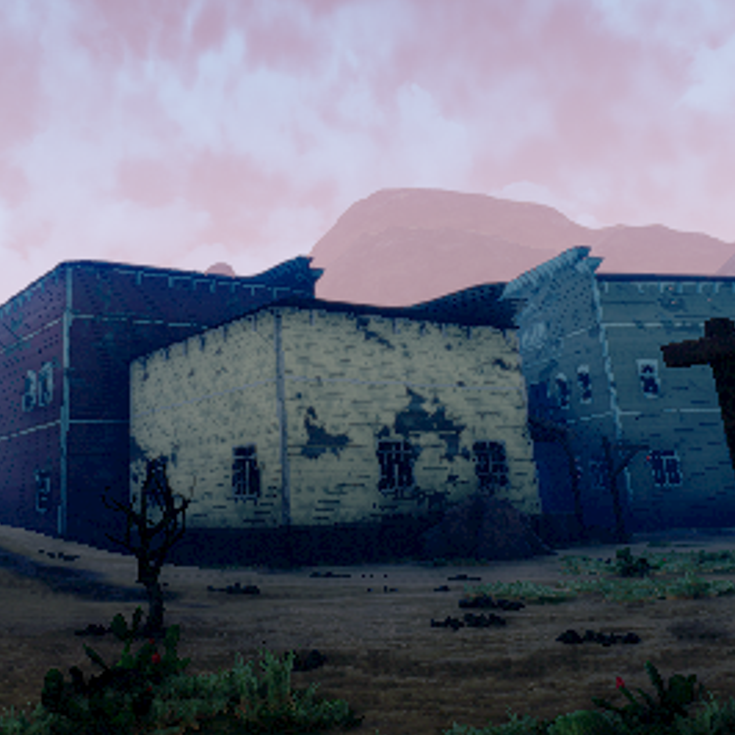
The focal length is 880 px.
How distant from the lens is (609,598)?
523 inches

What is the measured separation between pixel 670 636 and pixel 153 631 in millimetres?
5530

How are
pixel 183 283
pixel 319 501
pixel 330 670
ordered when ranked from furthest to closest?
pixel 183 283 > pixel 319 501 > pixel 330 670

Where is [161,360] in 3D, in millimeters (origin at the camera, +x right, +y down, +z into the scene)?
(-7455, -318, 31402)

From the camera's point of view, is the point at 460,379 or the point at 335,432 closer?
the point at 335,432

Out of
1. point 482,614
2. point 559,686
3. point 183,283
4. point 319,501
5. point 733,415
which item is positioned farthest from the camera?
point 183,283

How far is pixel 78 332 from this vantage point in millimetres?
33654

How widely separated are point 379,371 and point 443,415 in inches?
109

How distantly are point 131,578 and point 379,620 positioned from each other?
632 cm

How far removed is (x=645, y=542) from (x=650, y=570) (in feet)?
45.3

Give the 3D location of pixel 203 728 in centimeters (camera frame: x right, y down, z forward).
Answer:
(-112, 231, 621)

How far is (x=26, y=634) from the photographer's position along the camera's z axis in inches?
447

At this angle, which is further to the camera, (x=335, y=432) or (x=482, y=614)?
(x=335, y=432)

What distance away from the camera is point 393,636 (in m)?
10.2

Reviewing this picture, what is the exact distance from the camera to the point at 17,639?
35.4 feet

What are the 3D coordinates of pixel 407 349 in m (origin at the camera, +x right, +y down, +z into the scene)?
(1.13, -0.71, 28.72)

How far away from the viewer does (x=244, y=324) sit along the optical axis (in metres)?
27.1

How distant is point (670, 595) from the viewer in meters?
13.3

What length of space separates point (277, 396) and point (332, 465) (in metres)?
2.56

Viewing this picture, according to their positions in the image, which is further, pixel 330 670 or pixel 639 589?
pixel 639 589

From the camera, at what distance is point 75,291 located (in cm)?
3378

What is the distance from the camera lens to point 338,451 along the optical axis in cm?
2637

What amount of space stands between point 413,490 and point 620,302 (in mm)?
19901
